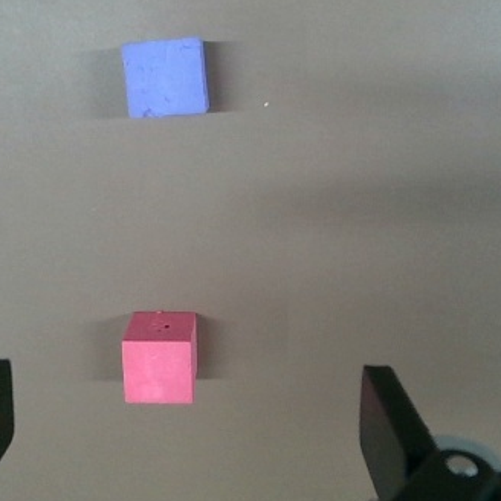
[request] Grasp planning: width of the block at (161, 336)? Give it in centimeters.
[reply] Somewhere near 6.3 cm.
